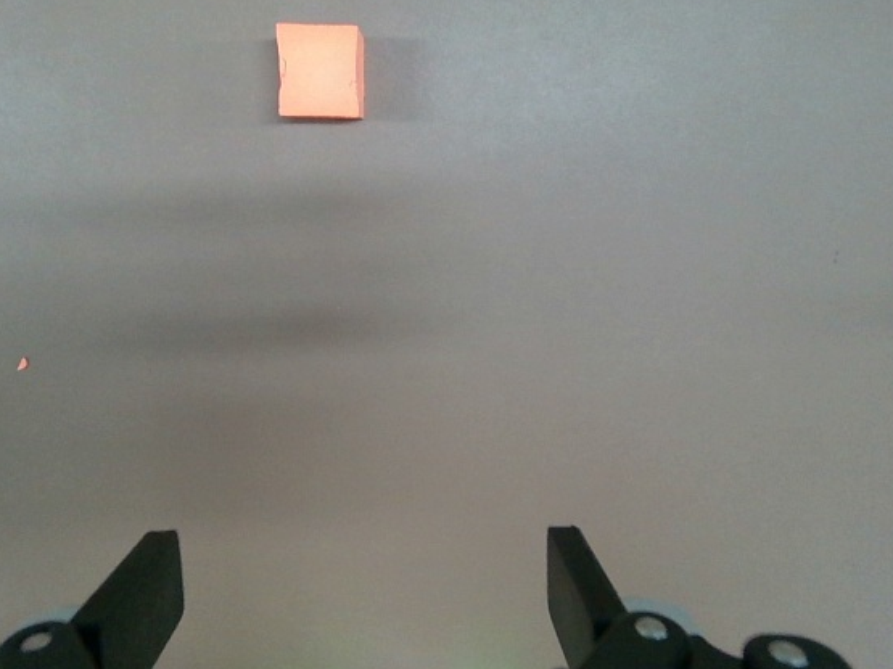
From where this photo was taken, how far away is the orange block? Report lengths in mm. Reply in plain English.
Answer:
Around 454 millimetres.
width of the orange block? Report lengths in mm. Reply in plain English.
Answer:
Somewhere near 62 millimetres.
